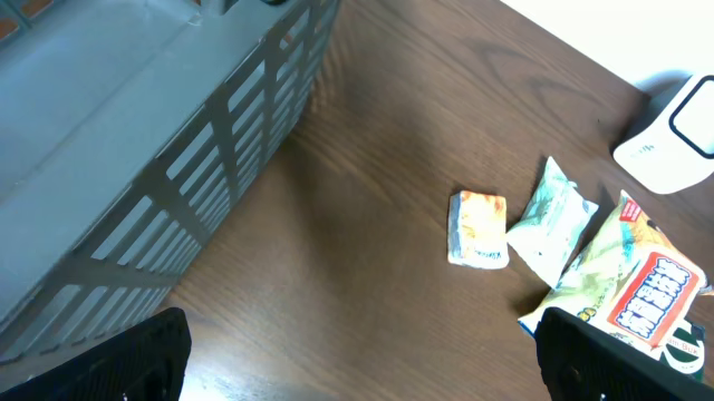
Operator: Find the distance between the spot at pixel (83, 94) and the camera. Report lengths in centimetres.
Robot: 31.0 centimetres.
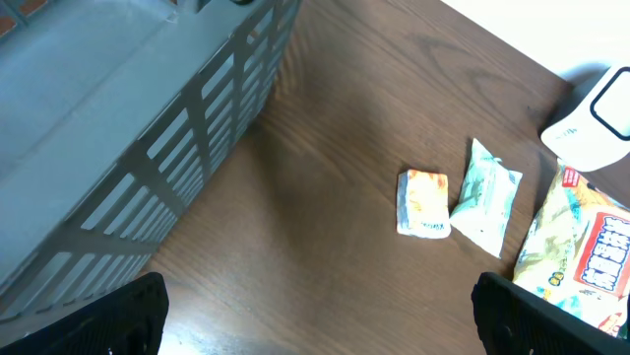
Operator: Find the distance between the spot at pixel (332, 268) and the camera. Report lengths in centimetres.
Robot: 34.6 centimetres.
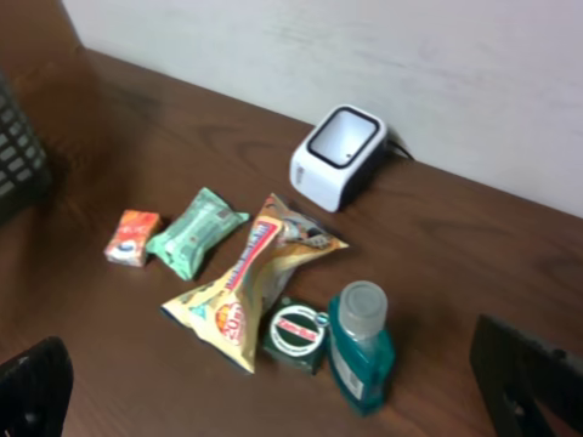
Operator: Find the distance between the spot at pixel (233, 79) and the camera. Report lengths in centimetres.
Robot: 69.6 centimetres.
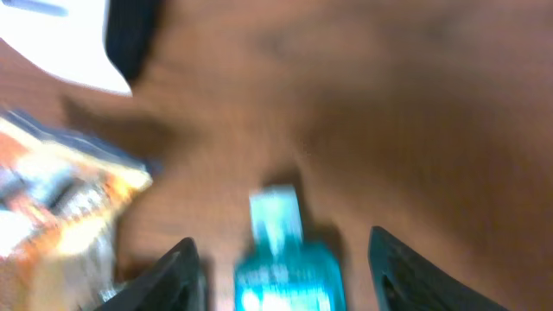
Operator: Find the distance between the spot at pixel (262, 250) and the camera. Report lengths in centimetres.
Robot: 18.0 centimetres.
